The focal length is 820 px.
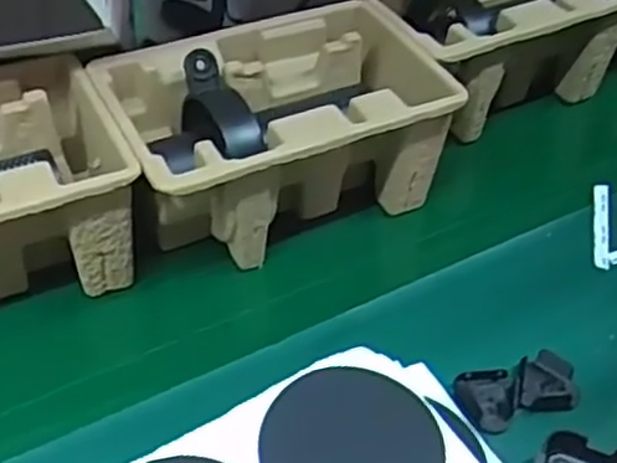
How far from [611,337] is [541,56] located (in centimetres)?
27.6

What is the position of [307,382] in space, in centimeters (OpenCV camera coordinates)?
(-0.1, 8.3, 44.5)

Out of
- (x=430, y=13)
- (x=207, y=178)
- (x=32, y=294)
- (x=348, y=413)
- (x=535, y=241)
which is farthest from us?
(x=430, y=13)

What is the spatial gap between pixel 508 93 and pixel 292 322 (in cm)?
30.7

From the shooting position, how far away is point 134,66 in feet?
1.85

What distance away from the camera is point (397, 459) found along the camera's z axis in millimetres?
419

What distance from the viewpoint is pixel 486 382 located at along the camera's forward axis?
1.635ft

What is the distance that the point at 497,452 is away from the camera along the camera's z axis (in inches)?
18.59

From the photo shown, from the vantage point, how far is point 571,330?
1.781 ft

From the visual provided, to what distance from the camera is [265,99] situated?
1.935 ft

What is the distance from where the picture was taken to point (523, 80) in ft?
2.38

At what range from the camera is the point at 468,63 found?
0.62m

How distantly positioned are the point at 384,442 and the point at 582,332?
19.3cm

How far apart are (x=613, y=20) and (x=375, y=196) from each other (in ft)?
0.85

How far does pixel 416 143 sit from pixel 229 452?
0.26 metres

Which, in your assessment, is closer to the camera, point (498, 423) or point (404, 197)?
point (498, 423)

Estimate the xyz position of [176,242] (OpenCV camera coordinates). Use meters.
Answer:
(-0.094, 0.008, 0.584)

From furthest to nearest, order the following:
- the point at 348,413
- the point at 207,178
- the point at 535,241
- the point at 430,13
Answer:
the point at 430,13 → the point at 535,241 → the point at 207,178 → the point at 348,413

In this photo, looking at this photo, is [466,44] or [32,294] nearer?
[32,294]

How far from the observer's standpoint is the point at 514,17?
63.2 centimetres

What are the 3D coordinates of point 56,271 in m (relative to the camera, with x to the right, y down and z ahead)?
(-0.171, 0.027, 0.558)

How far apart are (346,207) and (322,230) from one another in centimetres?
2.8

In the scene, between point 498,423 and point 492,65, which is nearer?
point 498,423
